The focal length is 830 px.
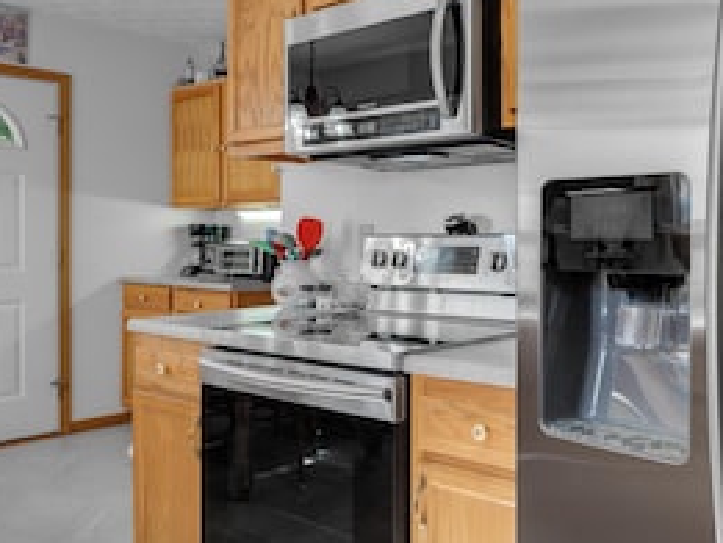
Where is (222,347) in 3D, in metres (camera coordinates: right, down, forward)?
(-0.33, 0.19, 2.25)

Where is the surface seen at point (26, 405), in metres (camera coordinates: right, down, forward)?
(-1.75, 0.73, 5.11)

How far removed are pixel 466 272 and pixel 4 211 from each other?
11.2 feet

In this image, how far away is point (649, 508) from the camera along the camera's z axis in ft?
3.56

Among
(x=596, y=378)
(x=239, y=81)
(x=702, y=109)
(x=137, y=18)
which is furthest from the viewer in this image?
(x=137, y=18)

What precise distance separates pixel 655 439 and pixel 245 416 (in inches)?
48.6

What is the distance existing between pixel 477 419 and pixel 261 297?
3208 millimetres

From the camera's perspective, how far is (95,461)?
4639 millimetres

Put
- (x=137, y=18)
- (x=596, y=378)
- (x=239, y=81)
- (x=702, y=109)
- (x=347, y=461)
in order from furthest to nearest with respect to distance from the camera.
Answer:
1. (x=137, y=18)
2. (x=239, y=81)
3. (x=347, y=461)
4. (x=596, y=378)
5. (x=702, y=109)

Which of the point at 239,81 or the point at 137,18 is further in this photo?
the point at 137,18

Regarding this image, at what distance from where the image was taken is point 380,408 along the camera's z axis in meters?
1.74

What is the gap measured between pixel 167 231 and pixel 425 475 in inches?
167

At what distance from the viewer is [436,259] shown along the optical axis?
96.8 inches

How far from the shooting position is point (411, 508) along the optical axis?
67.8 inches

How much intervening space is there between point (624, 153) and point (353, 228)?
5.80ft

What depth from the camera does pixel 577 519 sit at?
47.2 inches

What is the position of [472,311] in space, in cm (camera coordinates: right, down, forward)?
(32, 11, 234)

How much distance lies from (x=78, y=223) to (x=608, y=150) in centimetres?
454

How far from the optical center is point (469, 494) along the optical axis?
159 centimetres

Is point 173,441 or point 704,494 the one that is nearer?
point 704,494

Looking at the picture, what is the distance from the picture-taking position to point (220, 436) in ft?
7.35

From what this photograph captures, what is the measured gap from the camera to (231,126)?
116 inches

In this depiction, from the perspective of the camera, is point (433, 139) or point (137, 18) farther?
point (137, 18)
